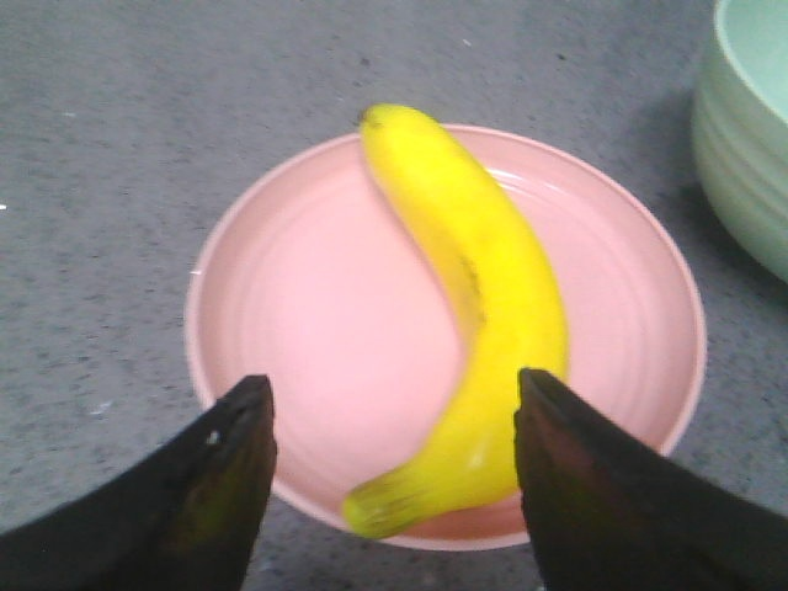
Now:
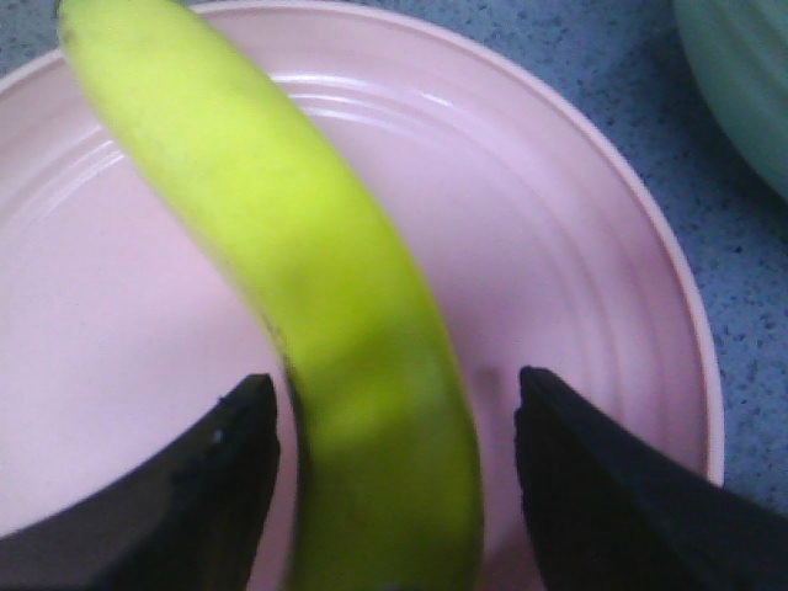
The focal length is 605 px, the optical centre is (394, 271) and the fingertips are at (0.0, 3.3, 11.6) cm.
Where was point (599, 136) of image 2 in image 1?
[658, 225]
